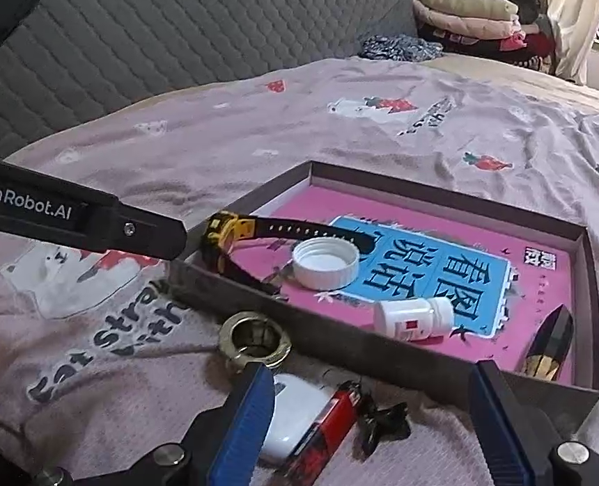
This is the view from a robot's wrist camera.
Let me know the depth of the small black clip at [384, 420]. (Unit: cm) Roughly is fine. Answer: 22
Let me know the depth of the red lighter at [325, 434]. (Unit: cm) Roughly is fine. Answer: 20
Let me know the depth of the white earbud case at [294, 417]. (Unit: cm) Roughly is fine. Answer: 21
